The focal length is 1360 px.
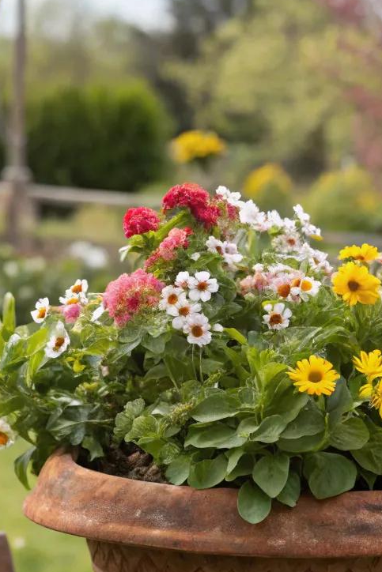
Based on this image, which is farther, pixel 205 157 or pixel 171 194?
pixel 205 157

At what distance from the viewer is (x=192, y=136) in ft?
45.1

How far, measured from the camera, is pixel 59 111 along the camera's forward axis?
20.4 m

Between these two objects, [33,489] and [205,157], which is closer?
[33,489]

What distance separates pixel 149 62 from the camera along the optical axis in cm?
3405

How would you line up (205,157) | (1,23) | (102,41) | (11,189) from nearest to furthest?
(11,189), (205,157), (1,23), (102,41)

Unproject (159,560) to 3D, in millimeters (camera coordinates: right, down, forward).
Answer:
(-35, 306, 1503)

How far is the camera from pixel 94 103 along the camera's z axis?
20445mm

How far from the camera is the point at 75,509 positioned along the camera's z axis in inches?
60.4

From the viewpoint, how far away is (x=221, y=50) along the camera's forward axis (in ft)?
102

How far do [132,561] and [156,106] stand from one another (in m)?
19.4

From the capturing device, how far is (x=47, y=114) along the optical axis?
20431mm

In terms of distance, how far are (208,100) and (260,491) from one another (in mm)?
30418

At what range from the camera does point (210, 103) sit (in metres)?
30.6

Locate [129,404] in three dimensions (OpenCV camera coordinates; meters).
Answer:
(-0.07, 0.14, 1.57)

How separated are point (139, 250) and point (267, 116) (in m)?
23.7

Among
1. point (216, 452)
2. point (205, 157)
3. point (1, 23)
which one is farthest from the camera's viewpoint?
point (1, 23)

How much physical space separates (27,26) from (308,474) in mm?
28849

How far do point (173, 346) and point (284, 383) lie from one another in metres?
0.18

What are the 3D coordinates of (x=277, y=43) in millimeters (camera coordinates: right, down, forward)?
(1549, -4320, 24602)

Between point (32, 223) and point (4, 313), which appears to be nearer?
point (4, 313)

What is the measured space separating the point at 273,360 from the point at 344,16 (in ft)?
37.3

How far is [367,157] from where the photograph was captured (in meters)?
14.4
